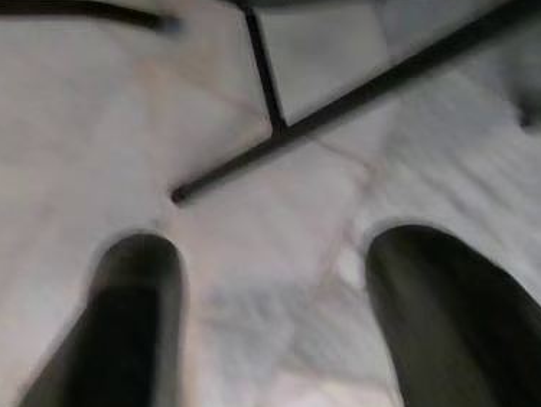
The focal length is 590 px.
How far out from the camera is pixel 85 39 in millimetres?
685

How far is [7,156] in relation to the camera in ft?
2.123

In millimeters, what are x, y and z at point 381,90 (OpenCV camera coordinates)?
(80, -83, 444)

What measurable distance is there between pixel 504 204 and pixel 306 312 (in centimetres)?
27.5

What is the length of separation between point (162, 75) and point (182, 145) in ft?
0.288

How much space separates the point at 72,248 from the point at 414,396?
23.92 inches

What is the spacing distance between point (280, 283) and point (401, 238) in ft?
1.909

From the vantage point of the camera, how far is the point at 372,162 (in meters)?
0.712

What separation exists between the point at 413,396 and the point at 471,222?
0.671 meters

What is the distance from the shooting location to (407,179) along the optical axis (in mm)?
716

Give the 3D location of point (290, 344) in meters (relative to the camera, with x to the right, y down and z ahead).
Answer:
(0.022, 0.161, 0.663)

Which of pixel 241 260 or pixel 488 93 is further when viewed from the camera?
pixel 488 93

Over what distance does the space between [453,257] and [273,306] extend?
0.590 m

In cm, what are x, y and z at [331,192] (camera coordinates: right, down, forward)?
(7.0, -1.2, 69.8)

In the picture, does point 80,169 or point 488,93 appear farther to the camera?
point 488,93

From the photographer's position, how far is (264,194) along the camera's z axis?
2.248 ft

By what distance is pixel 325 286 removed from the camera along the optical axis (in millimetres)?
679

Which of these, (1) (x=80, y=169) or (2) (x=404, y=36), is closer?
(1) (x=80, y=169)

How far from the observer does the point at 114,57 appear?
68.5cm

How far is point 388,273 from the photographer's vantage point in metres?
0.095

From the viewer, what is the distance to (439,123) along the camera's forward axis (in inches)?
28.91
